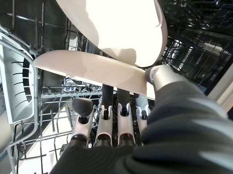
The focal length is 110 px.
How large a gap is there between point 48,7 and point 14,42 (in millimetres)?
78

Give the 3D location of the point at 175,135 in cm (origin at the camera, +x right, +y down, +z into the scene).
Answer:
(2.5, 1.9, 4.6)

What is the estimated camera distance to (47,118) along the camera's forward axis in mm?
273

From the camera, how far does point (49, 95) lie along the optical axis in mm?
198

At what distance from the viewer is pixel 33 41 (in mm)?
184

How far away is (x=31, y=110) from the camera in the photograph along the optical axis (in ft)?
0.731

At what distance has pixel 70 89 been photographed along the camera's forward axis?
0.228m

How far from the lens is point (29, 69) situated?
0.676 ft

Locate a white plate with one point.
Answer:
(87, 67)

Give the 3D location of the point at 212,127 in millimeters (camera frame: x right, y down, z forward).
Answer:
(36, 14, 42)

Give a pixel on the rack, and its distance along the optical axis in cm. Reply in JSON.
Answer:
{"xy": [47, 119], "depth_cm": 27.6}

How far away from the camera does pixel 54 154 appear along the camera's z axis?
31.6 centimetres

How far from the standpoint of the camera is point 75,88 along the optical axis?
9.23 inches
